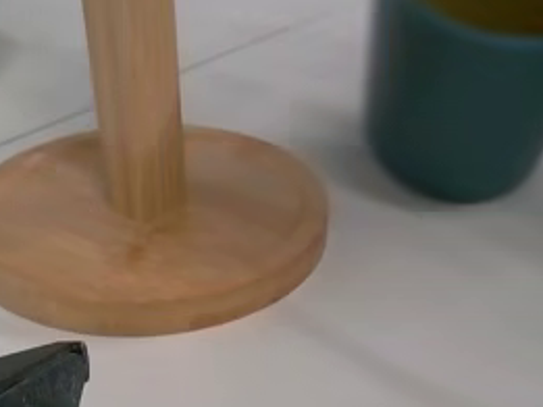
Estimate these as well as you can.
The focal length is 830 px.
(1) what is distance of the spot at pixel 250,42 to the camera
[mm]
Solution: 473 millimetres or so.
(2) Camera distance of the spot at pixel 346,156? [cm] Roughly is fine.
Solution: 35 centimetres.
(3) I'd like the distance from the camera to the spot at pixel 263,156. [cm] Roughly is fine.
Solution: Estimated at 32 centimetres.
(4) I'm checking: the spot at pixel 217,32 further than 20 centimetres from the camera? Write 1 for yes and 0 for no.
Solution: 1
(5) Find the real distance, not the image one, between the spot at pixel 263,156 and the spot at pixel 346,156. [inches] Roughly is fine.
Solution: roughly 2 inches
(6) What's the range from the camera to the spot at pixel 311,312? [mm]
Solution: About 260 millimetres from the camera.
